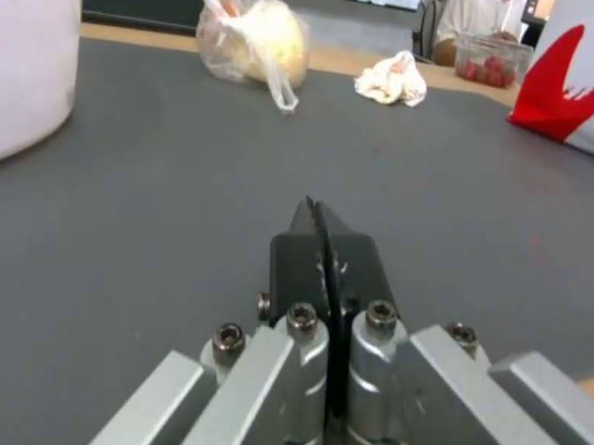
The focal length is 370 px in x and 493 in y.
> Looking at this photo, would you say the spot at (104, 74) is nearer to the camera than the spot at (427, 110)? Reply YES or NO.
YES
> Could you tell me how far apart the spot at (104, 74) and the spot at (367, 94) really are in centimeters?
Best guess: 25.0 centimetres.
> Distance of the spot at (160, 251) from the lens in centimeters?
Maybe 13.5 centimetres.
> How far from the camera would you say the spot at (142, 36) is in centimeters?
Around 44.9 centimetres.
